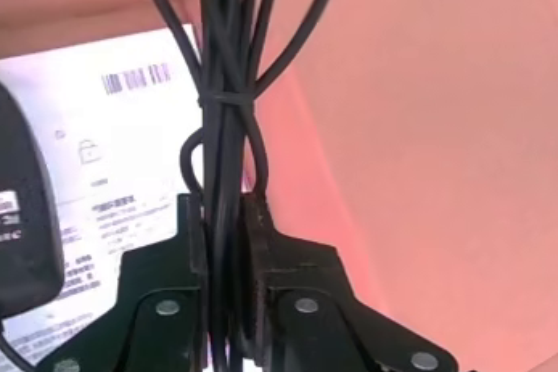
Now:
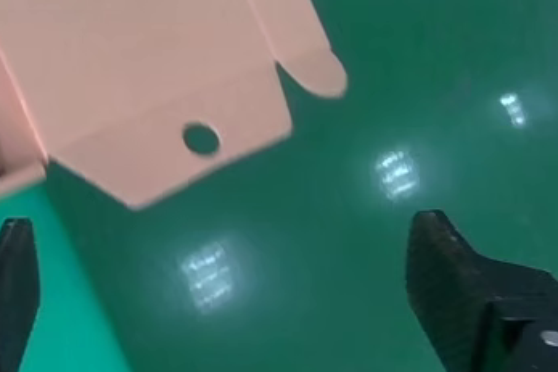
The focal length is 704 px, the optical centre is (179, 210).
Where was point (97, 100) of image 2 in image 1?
[489, 366]
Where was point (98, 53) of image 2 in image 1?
[490, 303]
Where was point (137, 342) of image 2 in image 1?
out of view
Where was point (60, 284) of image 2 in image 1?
out of view
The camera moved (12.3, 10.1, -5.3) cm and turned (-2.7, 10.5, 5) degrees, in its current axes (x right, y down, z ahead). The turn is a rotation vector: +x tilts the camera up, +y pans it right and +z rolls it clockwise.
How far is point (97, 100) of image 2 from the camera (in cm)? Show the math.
In image 1: (489, 366)
Lens distortion: small
Corrected for the turn = (489, 366) rotated by (2.7, -10.5, -5) degrees = (353, 303)
Disparity in x = 353 − 97 = 256 px
Pixels from centre = 353 − 179 = 174 px
Depth = (focal length × move right − pixels from centre × move ahead) / disparity = (704 × 12.3 − 174 × (-5.3)) / 256 = (8659.2 − (-922.2)) / 256 = 9581.4 / 256 = 37.4 cm
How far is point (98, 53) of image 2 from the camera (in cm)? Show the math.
In image 1: (490, 303)
Lens distortion: small
Corrected for the turn = (490, 303) rotated by (2.7, -10.5, -5) degrees = (350, 245)
Disparity in x = 350 − 98 = 252 px
Pixels from centre = 350 − 179 = 171 px
Depth = (focal length × move right − pixels from centre × move ahead) / disparity = (704 × 12.3 − 171 × (-5.3)) / 252 = (8659.2 − (-906.3)) / 252 = 9565.5 / 252 = 38.0 cm
